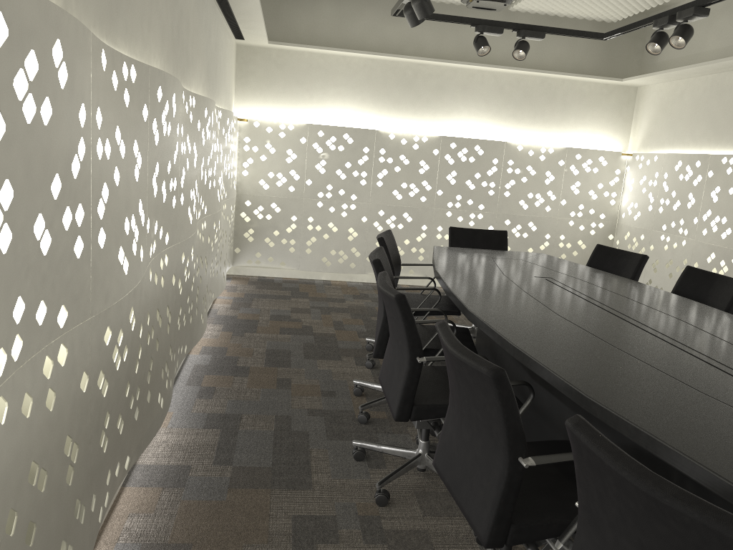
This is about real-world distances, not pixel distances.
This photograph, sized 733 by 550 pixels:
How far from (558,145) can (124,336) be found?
506 cm

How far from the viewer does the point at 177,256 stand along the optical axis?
269 cm

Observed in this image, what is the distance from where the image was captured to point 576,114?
234 inches

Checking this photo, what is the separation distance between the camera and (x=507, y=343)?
6.62 feet

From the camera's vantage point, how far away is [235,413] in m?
2.86

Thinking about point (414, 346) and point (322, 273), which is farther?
point (322, 273)

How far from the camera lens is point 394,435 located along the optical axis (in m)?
2.77

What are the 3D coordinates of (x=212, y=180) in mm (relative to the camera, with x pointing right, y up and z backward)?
(-922, 570, -3812)

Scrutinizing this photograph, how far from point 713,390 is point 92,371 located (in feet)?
5.26

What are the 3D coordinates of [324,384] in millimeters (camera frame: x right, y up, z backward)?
(-218, -572, -3303)

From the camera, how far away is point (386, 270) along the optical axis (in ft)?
10.0

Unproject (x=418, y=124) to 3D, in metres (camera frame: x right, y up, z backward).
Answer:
(0.47, 1.37, -5.79)

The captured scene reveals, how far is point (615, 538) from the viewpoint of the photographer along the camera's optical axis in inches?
43.5

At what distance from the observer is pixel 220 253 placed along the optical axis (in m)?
4.56

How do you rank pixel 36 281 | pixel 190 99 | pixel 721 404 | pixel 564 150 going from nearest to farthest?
pixel 36 281 → pixel 721 404 → pixel 190 99 → pixel 564 150

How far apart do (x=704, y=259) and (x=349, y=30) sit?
11.3ft

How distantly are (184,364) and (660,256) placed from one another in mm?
3993

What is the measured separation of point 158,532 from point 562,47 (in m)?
5.37

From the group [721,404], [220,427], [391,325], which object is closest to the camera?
[721,404]

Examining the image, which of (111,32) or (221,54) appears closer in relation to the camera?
(111,32)

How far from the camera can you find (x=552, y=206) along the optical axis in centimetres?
594

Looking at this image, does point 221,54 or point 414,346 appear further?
point 221,54

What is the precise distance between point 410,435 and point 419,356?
0.79 meters
